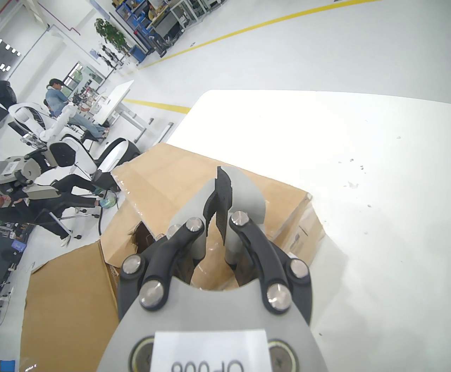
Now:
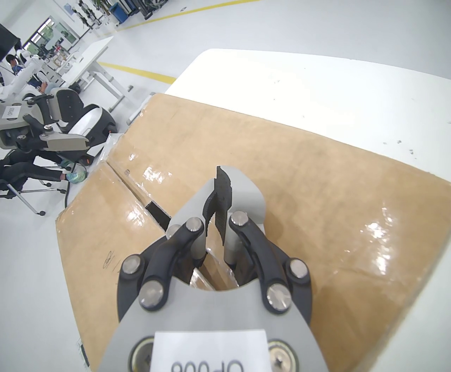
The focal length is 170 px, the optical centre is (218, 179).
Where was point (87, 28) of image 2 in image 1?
[111, 69]
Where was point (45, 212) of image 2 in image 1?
[81, 236]
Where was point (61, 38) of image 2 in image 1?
[89, 80]
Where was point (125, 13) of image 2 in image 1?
[143, 53]
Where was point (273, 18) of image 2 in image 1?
[273, 42]
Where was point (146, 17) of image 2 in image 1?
[161, 55]
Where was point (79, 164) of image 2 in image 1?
[110, 191]
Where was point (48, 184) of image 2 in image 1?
[84, 210]
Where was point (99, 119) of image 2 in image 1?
[126, 151]
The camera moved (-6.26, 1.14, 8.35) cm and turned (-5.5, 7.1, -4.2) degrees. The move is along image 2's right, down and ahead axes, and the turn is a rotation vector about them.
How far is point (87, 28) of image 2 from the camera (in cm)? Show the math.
In image 1: (111, 69)
Lens distortion: too large to triangulate
Depth ≈ 468.0 cm
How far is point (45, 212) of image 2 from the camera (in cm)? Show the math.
In image 1: (81, 236)
Lens distortion: too large to triangulate
Depth ≈ 193.0 cm
